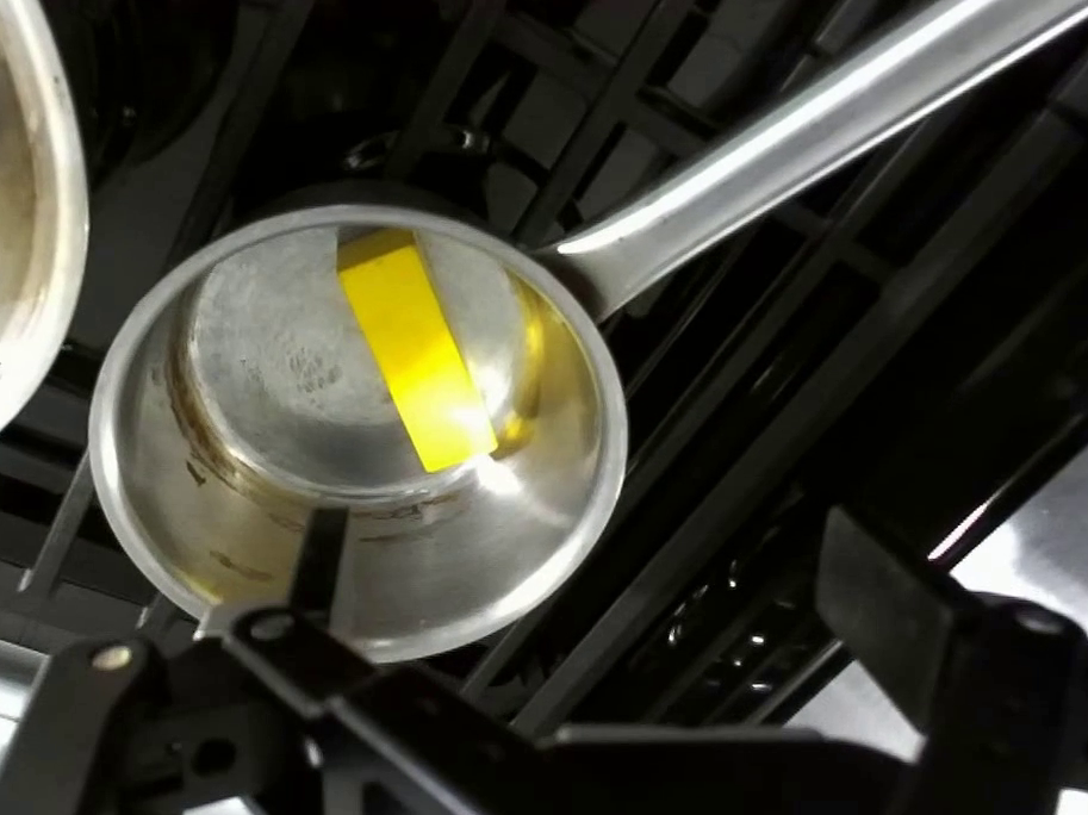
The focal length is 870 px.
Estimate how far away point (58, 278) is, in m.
0.192
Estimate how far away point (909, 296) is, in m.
0.333
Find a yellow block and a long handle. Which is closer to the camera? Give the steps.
Yellow block: at (385, 278), depth: about 27.8 cm
Long handle: at (968, 37), depth: about 19.2 cm
Compare the depths: 19.2 < 27.8
Closer to the camera: long handle
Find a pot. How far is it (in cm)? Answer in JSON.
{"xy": [262, 427], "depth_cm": 32.8}
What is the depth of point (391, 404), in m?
0.329
